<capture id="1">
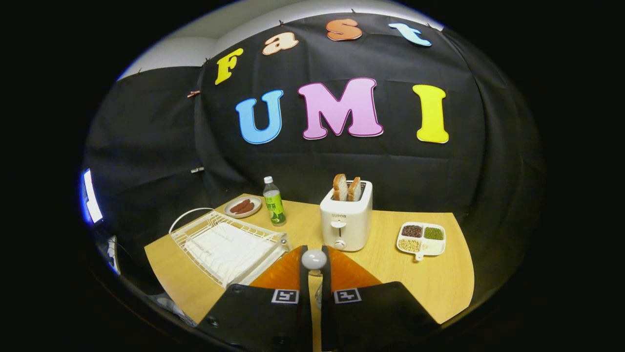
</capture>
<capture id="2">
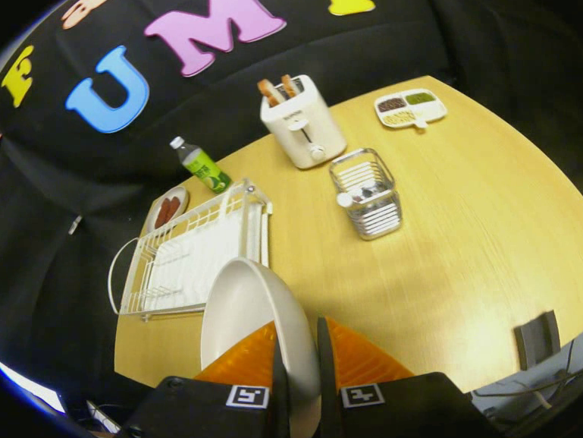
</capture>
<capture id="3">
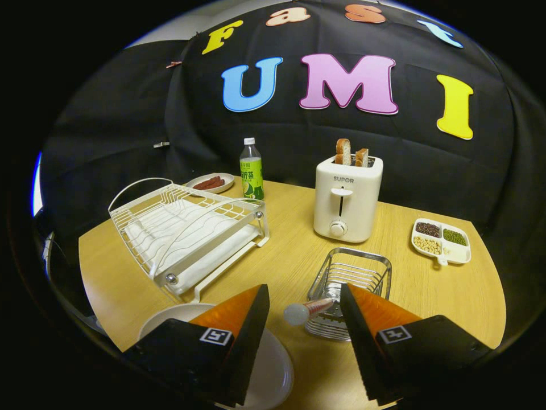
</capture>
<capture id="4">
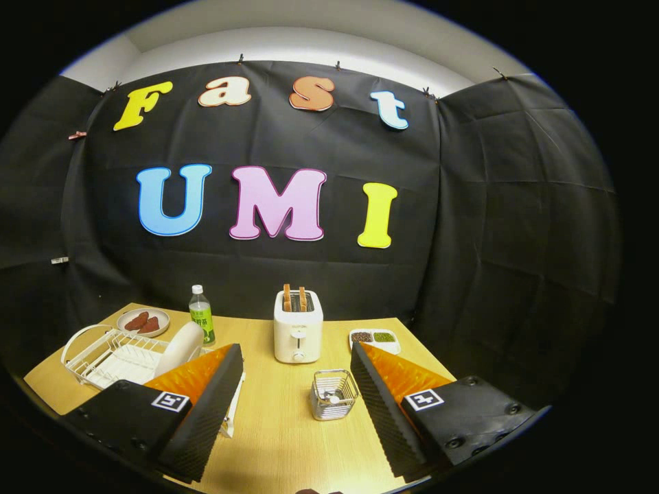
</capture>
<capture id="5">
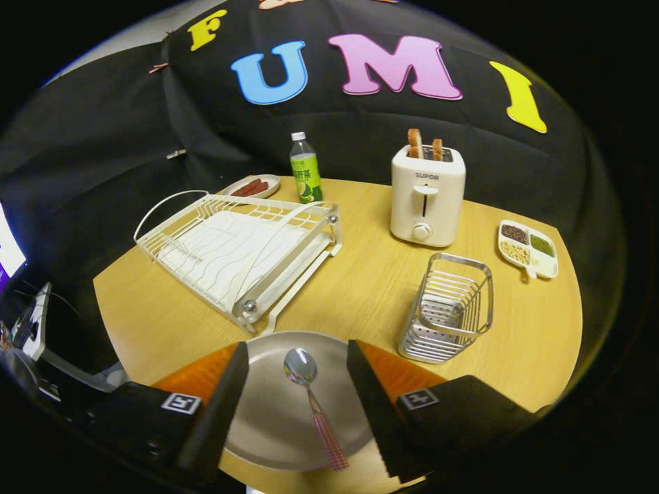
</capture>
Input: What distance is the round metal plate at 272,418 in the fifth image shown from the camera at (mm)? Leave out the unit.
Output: 158
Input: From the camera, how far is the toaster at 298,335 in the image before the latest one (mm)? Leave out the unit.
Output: 469
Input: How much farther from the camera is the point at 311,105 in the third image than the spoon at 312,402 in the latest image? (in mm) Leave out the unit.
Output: 381
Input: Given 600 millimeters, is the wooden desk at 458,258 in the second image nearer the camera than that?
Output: yep
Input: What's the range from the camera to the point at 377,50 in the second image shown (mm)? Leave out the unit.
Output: 572
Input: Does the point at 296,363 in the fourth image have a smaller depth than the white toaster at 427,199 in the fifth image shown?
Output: nope
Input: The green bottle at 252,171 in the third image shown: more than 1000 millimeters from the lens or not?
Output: nope
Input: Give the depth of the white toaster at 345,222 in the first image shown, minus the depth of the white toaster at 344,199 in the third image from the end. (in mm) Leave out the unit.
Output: 62
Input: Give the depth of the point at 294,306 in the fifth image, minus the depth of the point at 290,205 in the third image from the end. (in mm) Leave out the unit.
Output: -210
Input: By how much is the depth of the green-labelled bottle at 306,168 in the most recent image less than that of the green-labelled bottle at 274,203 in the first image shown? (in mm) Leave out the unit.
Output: 74
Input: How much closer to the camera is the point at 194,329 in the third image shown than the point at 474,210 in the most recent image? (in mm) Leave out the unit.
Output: 400
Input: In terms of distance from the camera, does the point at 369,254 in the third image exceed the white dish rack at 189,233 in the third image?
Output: nope
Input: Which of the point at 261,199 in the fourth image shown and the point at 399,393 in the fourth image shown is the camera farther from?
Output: point at 261,199 in the fourth image shown
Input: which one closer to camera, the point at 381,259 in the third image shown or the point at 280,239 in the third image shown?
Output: point at 381,259 in the third image shown
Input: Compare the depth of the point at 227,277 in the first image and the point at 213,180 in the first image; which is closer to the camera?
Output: point at 227,277 in the first image
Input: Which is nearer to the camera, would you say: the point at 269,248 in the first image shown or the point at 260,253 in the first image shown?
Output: point at 269,248 in the first image shown
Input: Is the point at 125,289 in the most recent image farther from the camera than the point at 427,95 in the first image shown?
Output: nope
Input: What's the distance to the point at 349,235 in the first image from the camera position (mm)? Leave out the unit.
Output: 380
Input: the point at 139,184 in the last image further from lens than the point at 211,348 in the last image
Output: yep
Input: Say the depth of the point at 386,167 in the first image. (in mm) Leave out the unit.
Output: 625
